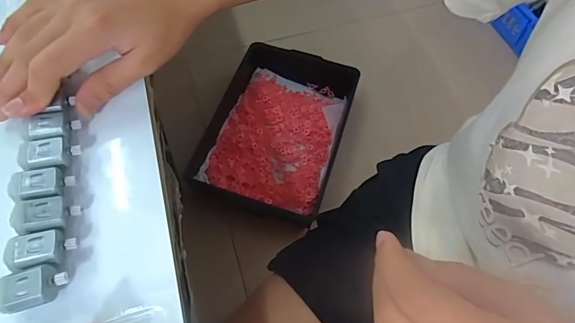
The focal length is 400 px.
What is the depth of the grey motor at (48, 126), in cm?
25.7
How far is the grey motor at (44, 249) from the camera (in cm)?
22.0
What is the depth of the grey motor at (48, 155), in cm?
24.8
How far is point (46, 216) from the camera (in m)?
0.222
